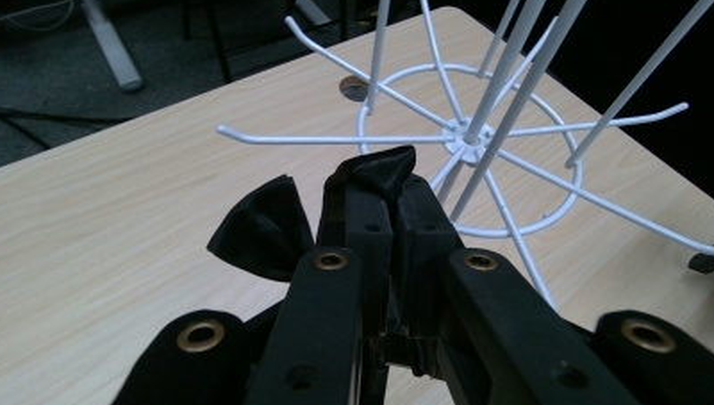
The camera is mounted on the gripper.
real distance the black strap located at [372, 181] to the spot at [141, 305] (cm): 29.5
distance from camera to the black strap located at [372, 181] (cm): 10.4
farther object (the spot at [348, 238] | the rack located at [464, 138]): rack located at [464, 138]
camera-to-spot at [140, 300] distance (cm): 32.0
